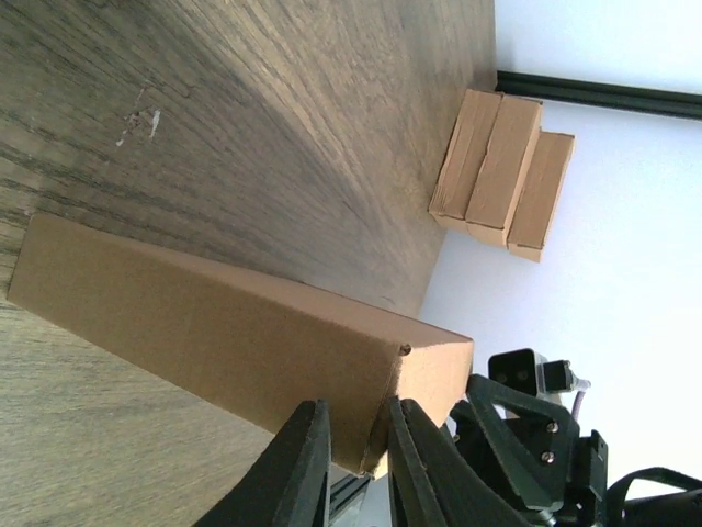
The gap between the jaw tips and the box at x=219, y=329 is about 1.6 in.
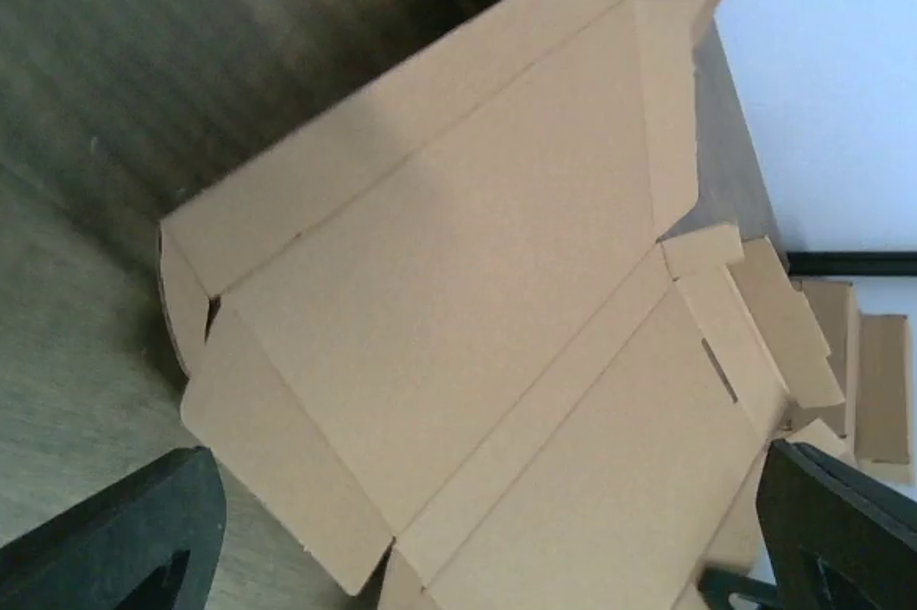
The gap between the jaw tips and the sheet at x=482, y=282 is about 5.5 in.
